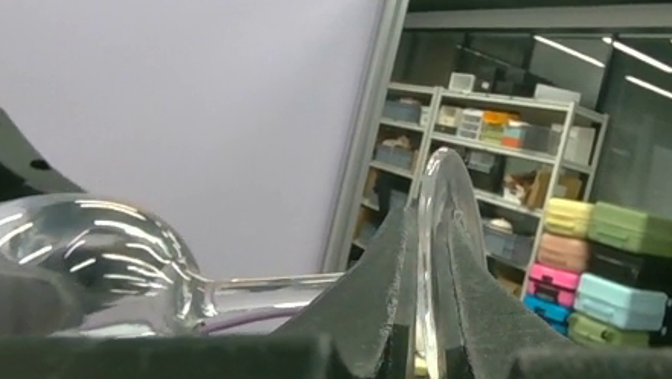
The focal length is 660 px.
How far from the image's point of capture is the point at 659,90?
4.150 m

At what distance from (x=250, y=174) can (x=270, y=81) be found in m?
0.120

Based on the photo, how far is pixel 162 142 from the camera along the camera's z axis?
79.7cm

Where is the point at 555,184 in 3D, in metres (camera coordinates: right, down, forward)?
(1.499, -0.028, 4.351)

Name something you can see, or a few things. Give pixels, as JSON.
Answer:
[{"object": "bowl", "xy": [14, 276]}]

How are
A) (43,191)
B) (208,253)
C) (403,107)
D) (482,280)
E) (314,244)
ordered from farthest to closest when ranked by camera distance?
(403,107), (314,244), (208,253), (43,191), (482,280)

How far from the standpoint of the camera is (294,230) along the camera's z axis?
90.5 centimetres

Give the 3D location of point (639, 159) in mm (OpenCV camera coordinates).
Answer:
(2034, -198, 4184)

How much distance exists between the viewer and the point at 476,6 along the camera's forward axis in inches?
201.01

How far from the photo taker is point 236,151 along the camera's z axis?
843mm

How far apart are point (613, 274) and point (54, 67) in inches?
143.79

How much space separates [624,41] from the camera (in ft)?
14.342

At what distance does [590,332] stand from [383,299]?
3.988 m

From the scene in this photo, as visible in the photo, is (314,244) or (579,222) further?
(579,222)

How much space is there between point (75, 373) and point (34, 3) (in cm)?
76.0

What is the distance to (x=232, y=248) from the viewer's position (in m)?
0.867

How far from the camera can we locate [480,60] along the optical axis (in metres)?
5.037

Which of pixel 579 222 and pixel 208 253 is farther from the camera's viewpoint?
pixel 579 222
